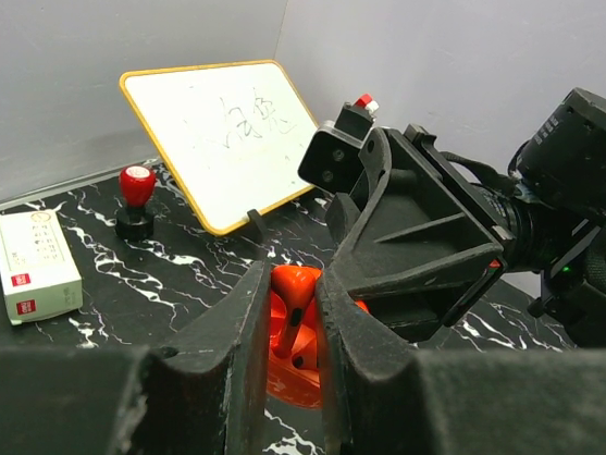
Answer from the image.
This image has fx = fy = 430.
Prompt: If I drew a straight line from point 491,256 to point 526,174, how long would it be (centimeters)?
Response: 9.4 centimetres

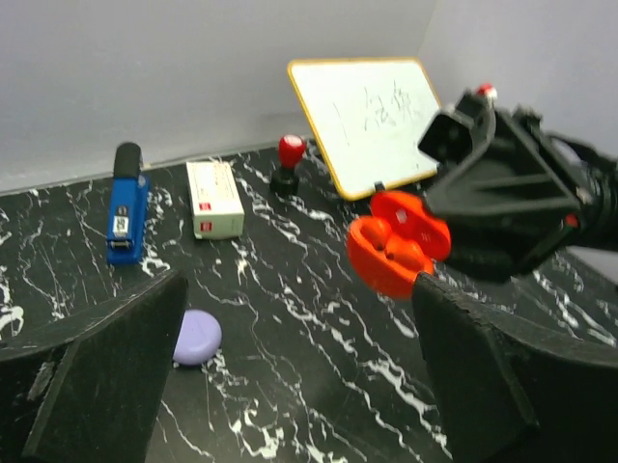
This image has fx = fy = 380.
Prompt: If I drew a straight line from point 417,31 to point 362,300, how long would it be (centimeters)?
Response: 56.6 centimetres

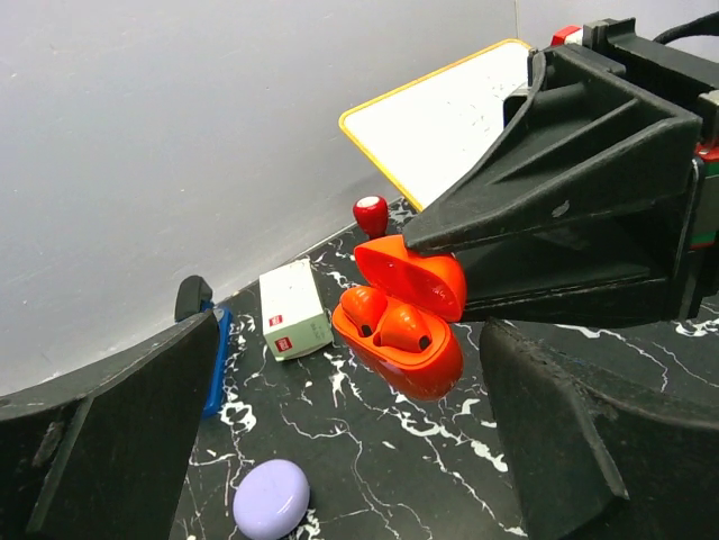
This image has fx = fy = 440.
Prompt: If I drew a straight line from point 418,354 to point 32,423, how long would it be (centimeters)?
Response: 9.3 centimetres

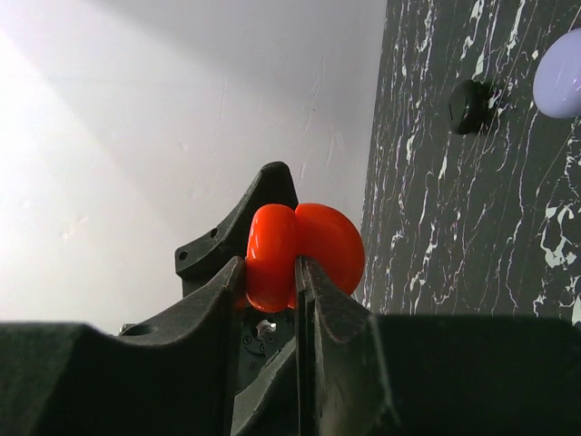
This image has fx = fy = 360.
Prompt: If I drew a straight line from point 204,192 to point 83,255, how long would it be (centimeters)?
Response: 34.9 centimetres

